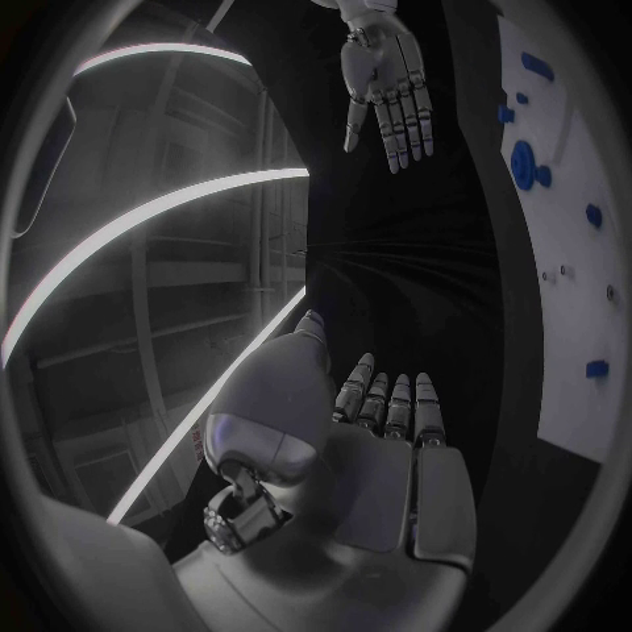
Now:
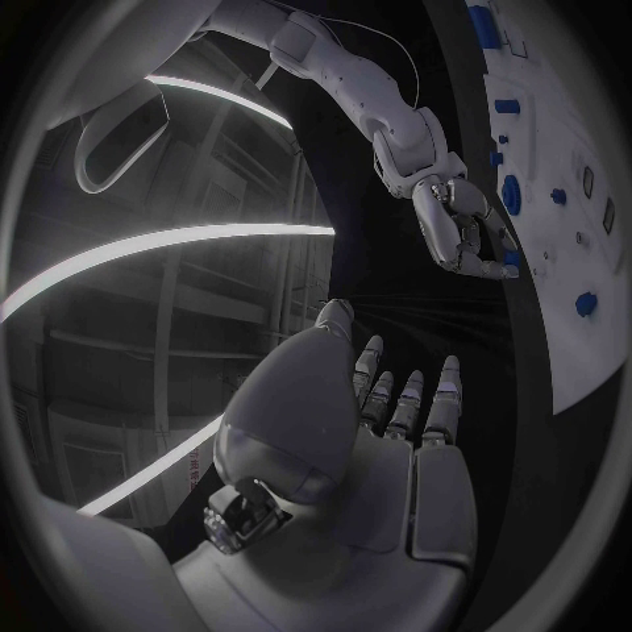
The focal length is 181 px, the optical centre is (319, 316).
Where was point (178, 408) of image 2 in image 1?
[172, 387]
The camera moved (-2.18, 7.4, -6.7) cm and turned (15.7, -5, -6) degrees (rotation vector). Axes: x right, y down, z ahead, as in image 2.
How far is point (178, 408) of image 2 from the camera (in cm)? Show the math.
Match in image 1: (172, 387)
Lens distortion: too large to triangulate
Depth by eye ≈ 178.4 cm
